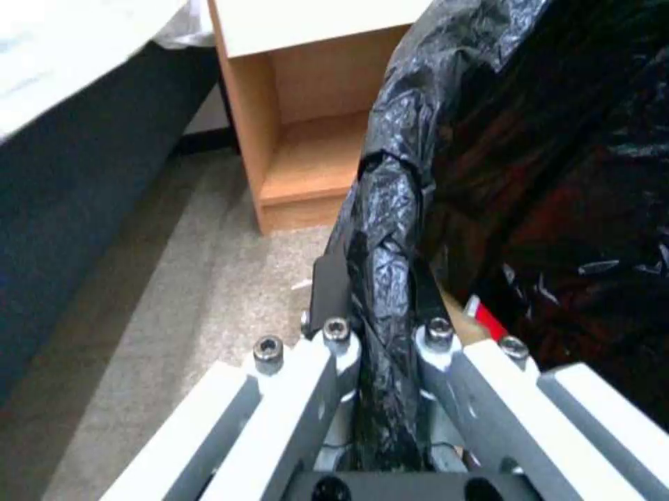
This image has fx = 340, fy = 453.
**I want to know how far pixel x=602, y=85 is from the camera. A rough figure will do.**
I'd say 167 millimetres.

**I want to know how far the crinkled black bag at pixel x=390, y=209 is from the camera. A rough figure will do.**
I'd say 103 millimetres.

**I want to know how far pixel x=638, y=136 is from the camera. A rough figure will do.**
I'd say 177 millimetres.

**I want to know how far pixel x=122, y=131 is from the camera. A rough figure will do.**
I'd say 457 millimetres.

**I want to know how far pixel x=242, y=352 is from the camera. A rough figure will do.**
I'd say 559 millimetres.

